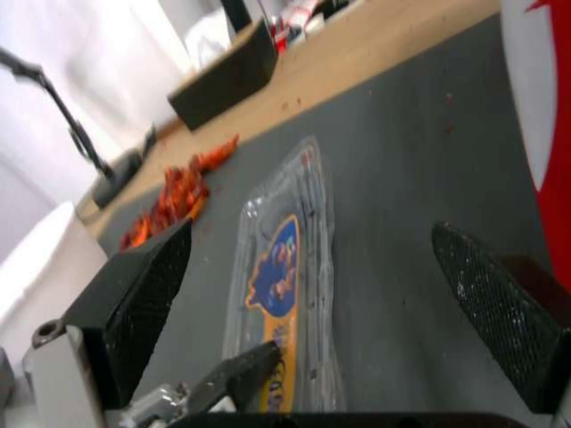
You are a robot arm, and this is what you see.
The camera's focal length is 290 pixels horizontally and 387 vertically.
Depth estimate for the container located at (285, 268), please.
10.9 inches or so.
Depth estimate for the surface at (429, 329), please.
7.3 inches or so.
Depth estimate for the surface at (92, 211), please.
30.8 inches or so.
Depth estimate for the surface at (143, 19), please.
25.0 inches or so.
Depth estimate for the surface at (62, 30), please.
28.0 inches or so.
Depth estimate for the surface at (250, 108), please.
22.6 inches or so.
